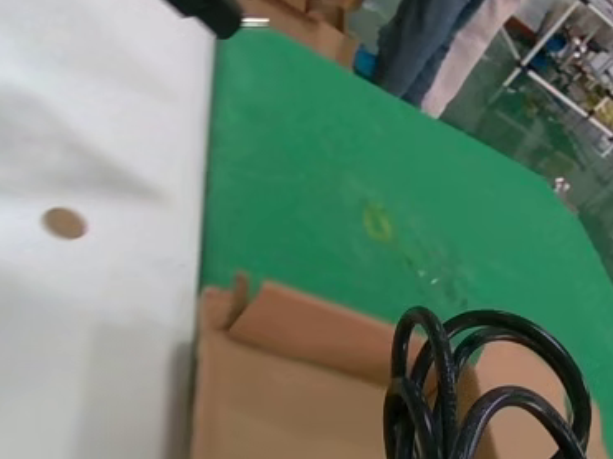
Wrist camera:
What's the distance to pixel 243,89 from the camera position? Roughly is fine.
About 668 millimeters
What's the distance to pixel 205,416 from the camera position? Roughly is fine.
About 343 millimeters
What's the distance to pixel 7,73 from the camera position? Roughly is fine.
About 509 millimeters
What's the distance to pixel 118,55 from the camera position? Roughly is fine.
About 602 millimeters
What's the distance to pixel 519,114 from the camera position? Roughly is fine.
About 4074 millimeters
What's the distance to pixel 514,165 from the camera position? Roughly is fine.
About 943 millimeters
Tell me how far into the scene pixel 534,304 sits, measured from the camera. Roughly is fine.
About 695 millimeters
